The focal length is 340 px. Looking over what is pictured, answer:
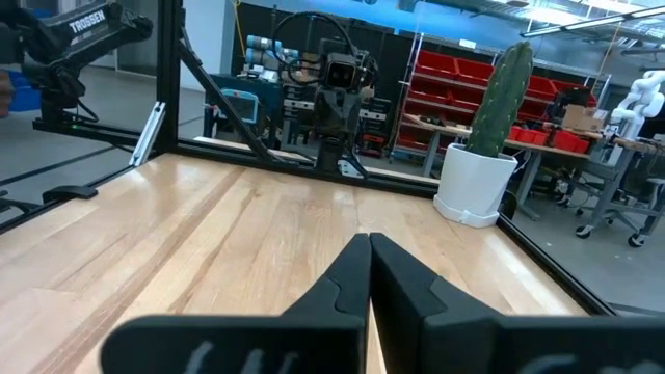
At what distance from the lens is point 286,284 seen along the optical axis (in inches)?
15.00

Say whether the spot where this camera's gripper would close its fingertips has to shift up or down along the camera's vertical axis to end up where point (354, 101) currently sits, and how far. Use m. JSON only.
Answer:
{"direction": "up", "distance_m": 0.157}

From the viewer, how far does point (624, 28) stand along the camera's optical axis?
4.178m

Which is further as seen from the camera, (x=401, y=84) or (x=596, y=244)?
(x=401, y=84)

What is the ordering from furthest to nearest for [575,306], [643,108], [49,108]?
[643,108] > [49,108] > [575,306]

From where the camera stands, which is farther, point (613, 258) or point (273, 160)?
point (613, 258)

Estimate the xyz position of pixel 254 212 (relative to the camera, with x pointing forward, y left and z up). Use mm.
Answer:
(536, 129, -39)

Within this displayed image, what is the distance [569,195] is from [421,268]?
443.8 cm

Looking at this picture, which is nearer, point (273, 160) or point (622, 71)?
point (273, 160)

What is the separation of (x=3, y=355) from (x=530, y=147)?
363.8cm

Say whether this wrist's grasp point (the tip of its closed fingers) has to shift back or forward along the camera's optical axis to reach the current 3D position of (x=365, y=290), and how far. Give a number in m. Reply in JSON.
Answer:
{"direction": "back", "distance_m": 0.042}

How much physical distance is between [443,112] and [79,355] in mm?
4620

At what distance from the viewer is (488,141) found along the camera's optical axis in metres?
0.630

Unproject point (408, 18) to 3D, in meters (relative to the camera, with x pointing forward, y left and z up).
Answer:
(4.644, -1.033, 2.367)

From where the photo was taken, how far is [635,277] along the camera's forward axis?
2489 millimetres

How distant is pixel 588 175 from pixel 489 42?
89.16 inches

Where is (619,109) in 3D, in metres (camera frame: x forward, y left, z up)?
(2.825, -2.425, 0.669)

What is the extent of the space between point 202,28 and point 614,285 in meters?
5.016

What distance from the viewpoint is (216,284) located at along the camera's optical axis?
0.359 m

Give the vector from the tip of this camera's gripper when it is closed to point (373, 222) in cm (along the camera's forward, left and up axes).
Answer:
(47.8, -5.7, -4.2)

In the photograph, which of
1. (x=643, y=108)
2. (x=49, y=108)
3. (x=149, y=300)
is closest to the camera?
(x=149, y=300)

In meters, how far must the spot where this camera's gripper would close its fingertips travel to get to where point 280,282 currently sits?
0.297

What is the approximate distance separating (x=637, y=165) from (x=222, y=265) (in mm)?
3915

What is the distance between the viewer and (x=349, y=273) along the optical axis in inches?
2.94

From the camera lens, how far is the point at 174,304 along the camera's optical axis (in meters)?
0.319

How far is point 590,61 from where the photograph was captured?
443.1cm

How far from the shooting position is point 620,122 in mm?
2825
